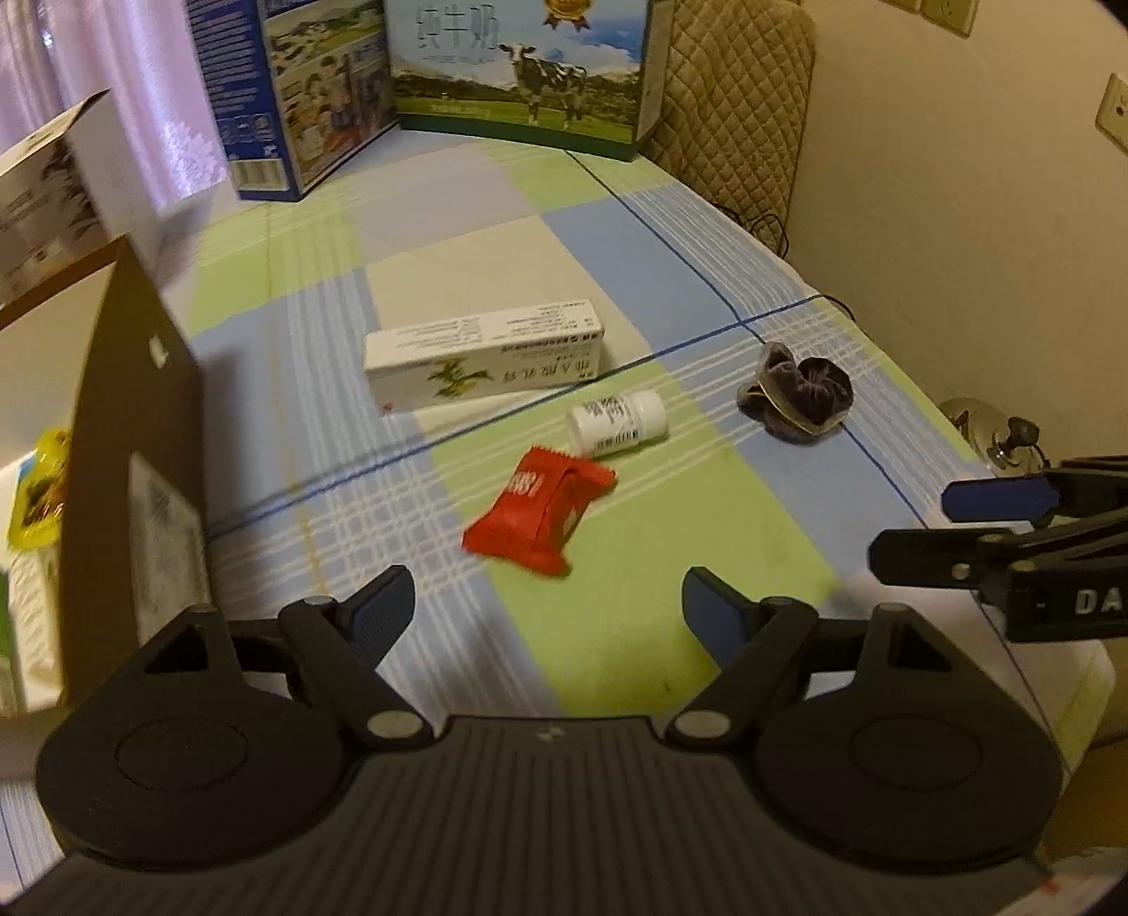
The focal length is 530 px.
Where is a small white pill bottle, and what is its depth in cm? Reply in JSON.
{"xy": [620, 422], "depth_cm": 25.5}
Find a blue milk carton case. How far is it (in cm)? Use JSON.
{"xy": [304, 92], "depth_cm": 35.6}
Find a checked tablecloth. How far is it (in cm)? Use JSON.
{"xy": [634, 232], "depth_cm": 38.6}
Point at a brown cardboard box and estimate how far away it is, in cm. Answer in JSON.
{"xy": [141, 422], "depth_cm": 18.6}
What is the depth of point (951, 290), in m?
0.600
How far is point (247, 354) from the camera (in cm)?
30.6
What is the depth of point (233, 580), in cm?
22.2
